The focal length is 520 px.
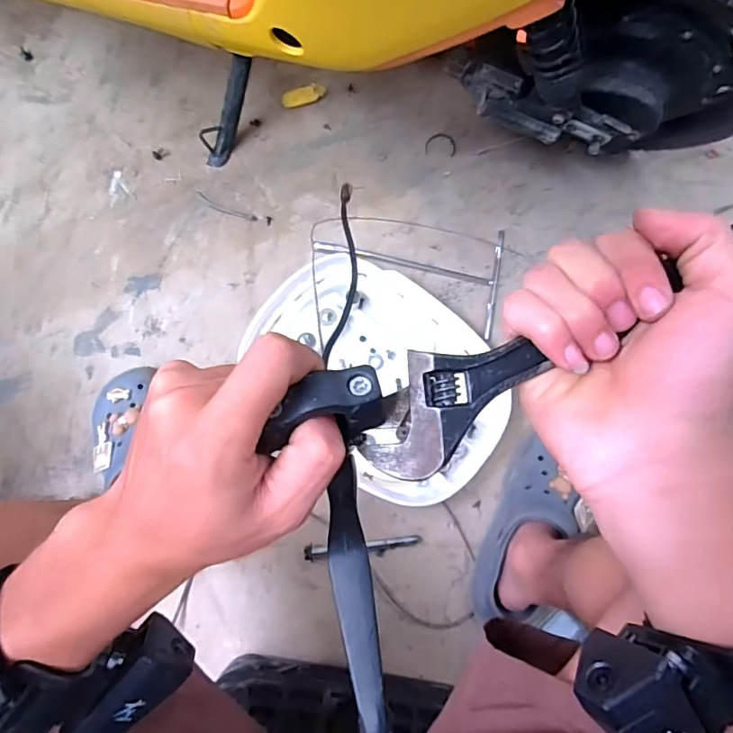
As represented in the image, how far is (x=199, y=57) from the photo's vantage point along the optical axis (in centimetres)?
84.4

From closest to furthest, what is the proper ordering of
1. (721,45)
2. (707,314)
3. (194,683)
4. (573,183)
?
(707,314), (194,683), (721,45), (573,183)

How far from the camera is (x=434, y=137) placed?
33.13 inches

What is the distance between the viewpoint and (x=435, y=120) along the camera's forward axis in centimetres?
84.7

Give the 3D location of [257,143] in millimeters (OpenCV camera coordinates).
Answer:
(-175, -357, 828)

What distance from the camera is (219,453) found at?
17.7cm

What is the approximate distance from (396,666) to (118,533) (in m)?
0.557

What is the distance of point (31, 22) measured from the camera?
857 mm

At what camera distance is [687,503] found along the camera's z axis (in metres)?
0.191

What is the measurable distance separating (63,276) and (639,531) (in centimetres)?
80.0

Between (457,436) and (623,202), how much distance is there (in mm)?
745

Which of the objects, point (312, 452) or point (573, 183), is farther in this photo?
point (573, 183)

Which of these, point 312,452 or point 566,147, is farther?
point 566,147

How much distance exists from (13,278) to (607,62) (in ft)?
2.723

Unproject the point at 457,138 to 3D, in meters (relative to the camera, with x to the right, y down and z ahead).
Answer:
(0.148, -0.369, 0.836)

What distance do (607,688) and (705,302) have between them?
149mm

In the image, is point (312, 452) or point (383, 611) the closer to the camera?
point (312, 452)

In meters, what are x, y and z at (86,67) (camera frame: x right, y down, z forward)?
(-0.459, -0.490, 0.848)

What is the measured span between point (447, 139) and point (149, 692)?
825 mm

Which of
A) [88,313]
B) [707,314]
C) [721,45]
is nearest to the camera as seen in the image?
[707,314]

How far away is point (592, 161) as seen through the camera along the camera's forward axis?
0.841m

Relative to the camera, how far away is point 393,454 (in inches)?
8.87

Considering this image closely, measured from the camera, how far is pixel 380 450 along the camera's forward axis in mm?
227
